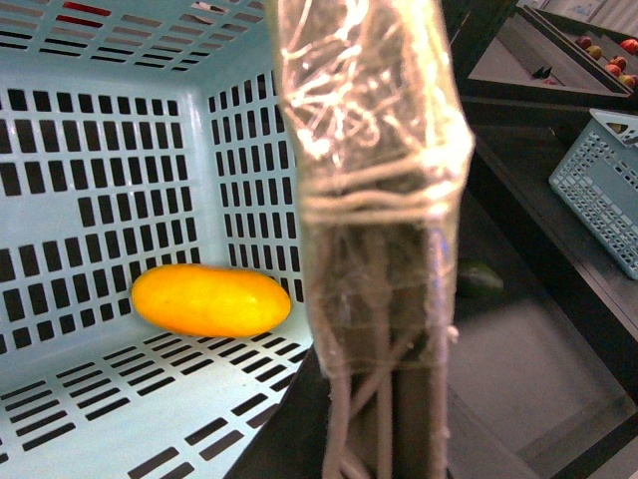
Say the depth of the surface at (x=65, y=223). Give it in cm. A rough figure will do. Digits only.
28

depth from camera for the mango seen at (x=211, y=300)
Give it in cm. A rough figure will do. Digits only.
29

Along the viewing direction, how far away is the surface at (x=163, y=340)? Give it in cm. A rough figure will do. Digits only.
30

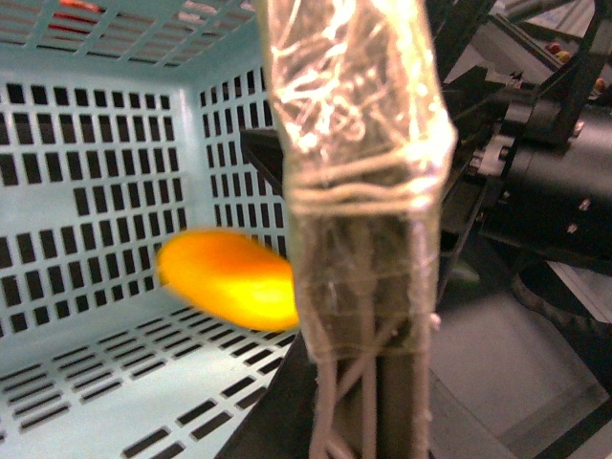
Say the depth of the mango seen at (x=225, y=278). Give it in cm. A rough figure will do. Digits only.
26

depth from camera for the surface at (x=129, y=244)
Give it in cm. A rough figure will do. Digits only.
31

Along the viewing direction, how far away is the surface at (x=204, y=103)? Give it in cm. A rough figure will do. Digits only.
32

